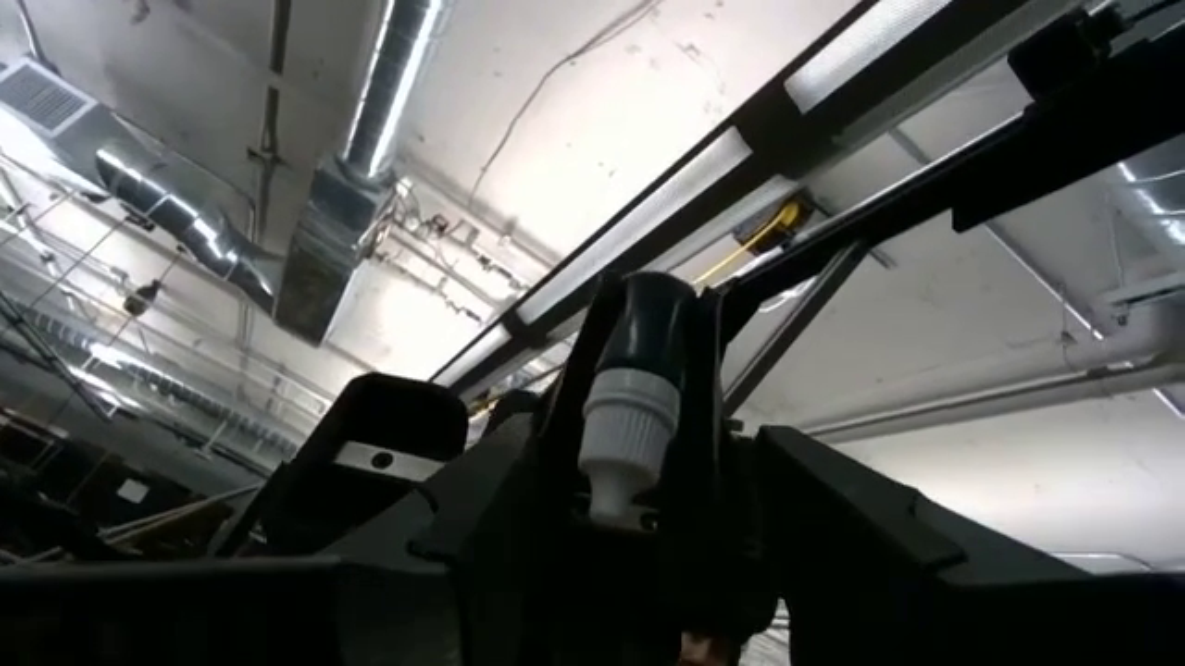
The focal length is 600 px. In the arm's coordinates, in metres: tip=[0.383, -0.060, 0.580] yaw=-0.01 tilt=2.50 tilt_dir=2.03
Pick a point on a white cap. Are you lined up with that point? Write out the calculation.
White cap: at (632, 407)
Spot straight below the gripper: (652, 443)
Error right in the image ≈ -0.004 m
Error up in the image ≈ -0.013 m (measured parallel to the ground, though from here the point appears above the landing spot)
Image right, in the arm's axes = (cos(yaw), sin(yaw)) = (cos(-0.01), sin(-0.01)) = (1.000, -0.010)
Image up, in the arm's axes = (-sin(yaw), cos(yaw)) = (0.010, 1.000)
Move = error right · image right + error up · image up = -0.004 · (1.000, -0.010) + (-0.013) · (0.010, 1.000) = (-0.004, -0.013) m
Target = tip + move = (0.383, -0.060) + (-0.004, -0.013) = (0.379, -0.073) m
Distance to move = √((-0.004)² + (-0.013)²) = 0.014 m
Lined up (within 0.02 m)? 0.014 < 0.02, so yes
